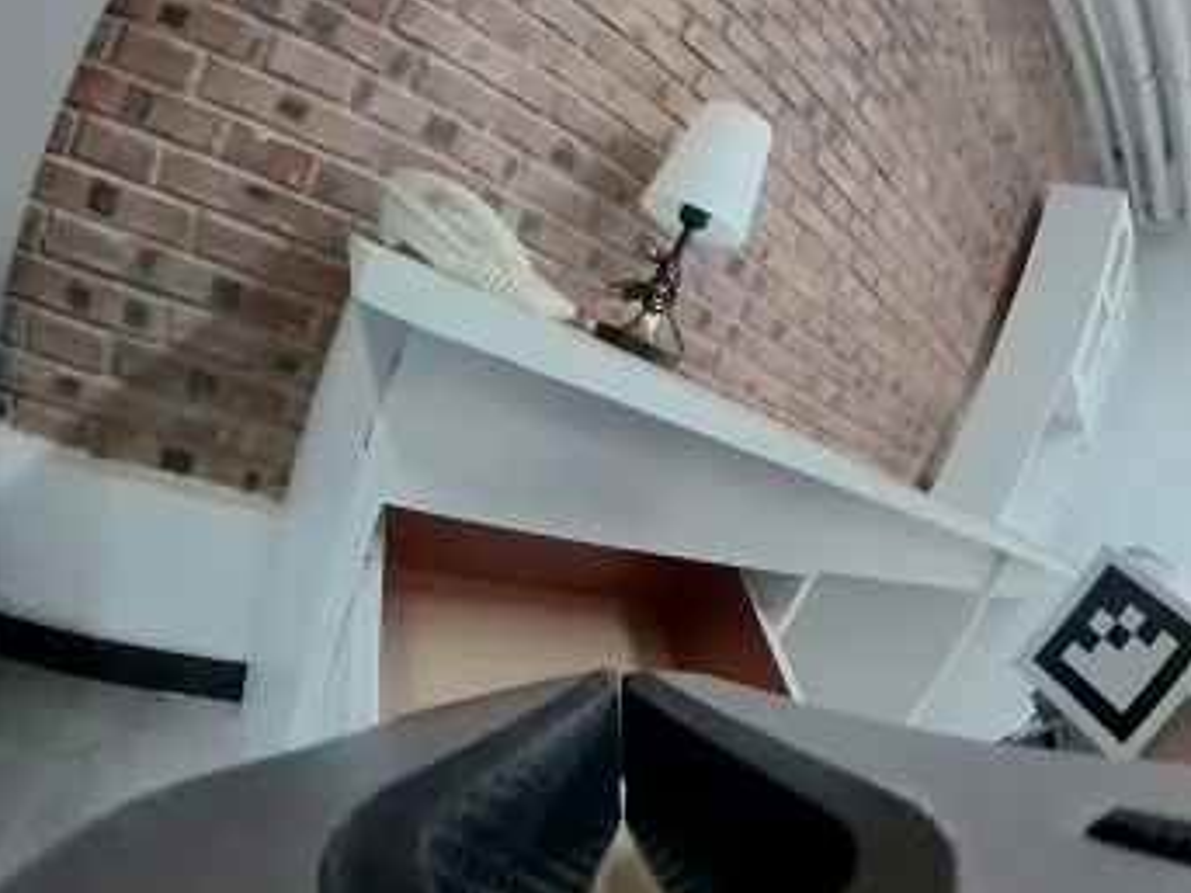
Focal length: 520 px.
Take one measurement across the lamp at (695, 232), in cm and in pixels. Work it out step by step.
Physical size ≈ 13.5 cm
Opposite edges: (642, 206), (726, 248)
Size in pixels = sqrt((726 - 642)^2 + (248 - 206)^2) = 94 px
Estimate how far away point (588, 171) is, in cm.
72.6
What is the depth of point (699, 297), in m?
0.902
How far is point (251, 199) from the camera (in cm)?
53.6
